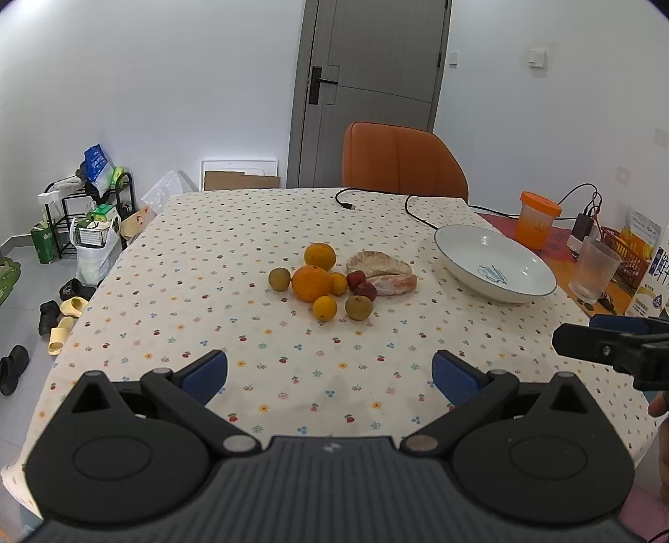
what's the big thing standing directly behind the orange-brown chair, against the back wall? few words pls a grey door
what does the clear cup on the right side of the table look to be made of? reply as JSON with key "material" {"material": "plastic or glass"}
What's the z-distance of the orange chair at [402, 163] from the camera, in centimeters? 87.5
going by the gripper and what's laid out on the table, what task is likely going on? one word sorting
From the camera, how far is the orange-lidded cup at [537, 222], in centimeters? 55.9
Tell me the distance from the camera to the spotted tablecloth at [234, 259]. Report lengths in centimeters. 39.9
